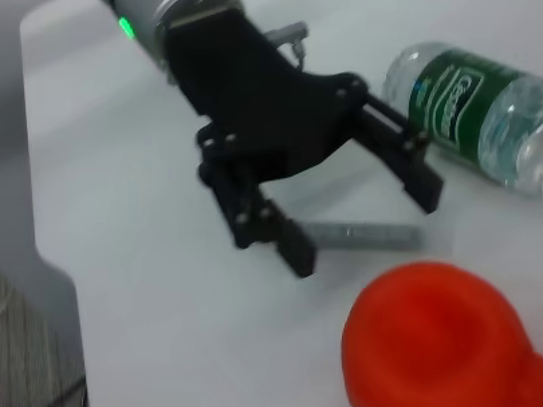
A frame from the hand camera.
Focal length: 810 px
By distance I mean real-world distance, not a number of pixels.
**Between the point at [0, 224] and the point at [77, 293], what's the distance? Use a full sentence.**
Taking depth into account, the point at [0, 224] and the point at [77, 293] are 55.0cm apart.

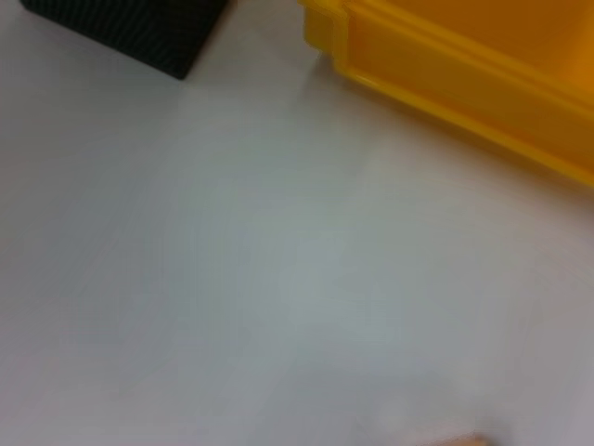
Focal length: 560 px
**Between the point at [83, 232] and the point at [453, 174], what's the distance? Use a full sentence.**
Taking depth into account, the point at [83, 232] and the point at [453, 174] are 13.7cm apart.

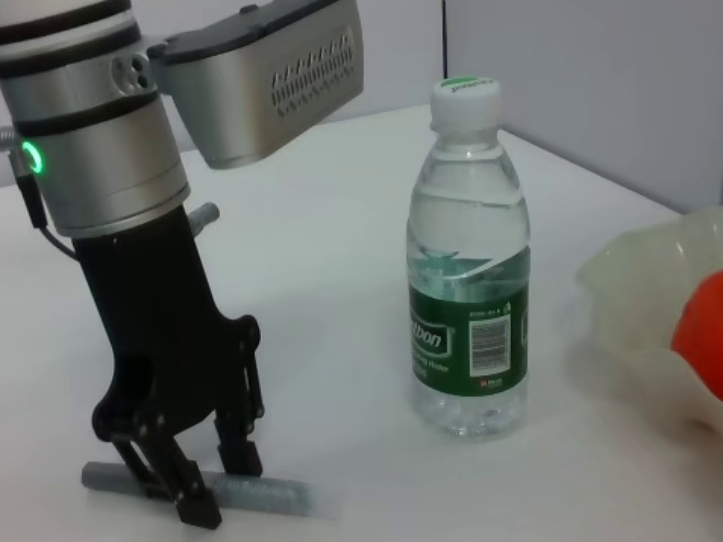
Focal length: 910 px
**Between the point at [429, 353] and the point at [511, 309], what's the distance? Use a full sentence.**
Taking depth into account, the point at [429, 353] and the point at [511, 309] are 4.7cm apart.

